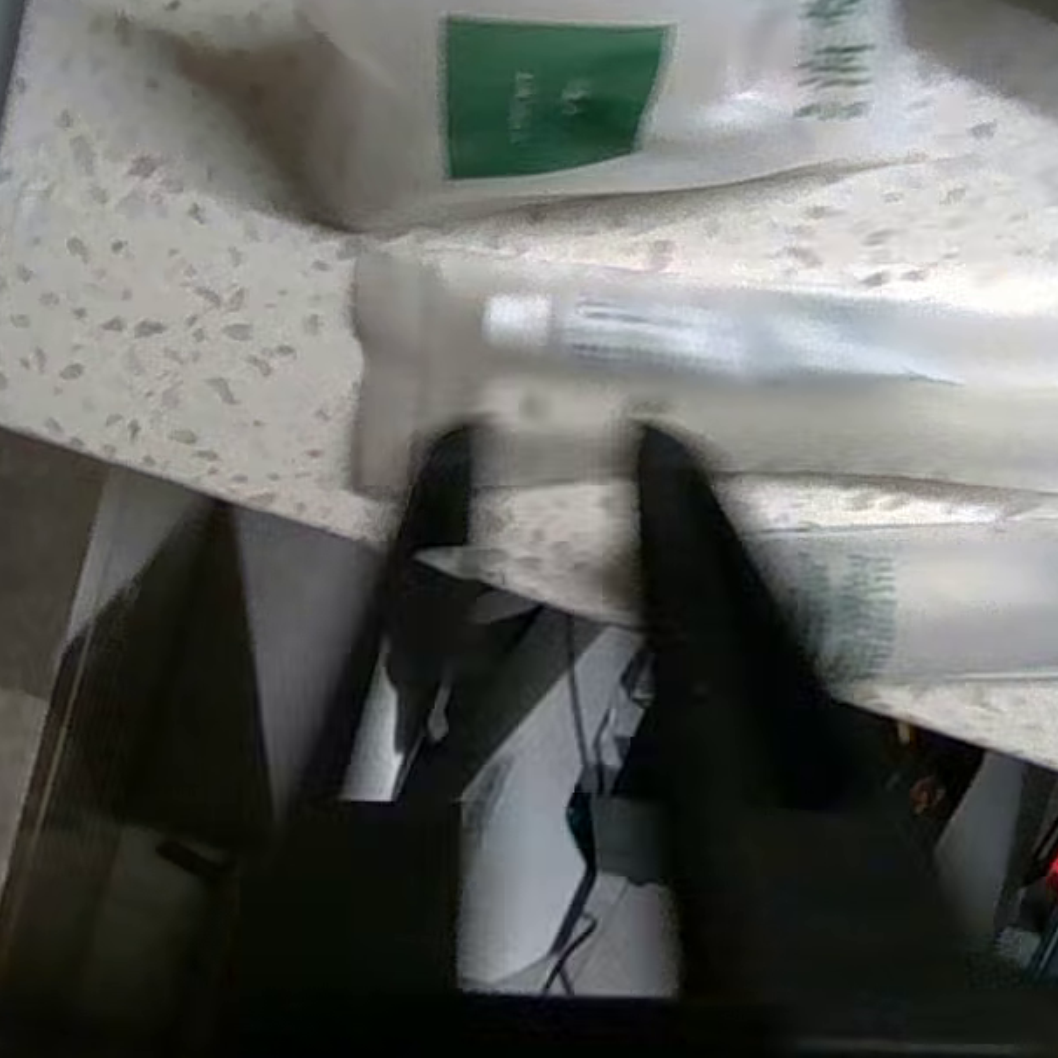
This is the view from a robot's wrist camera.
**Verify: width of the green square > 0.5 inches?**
Yes.

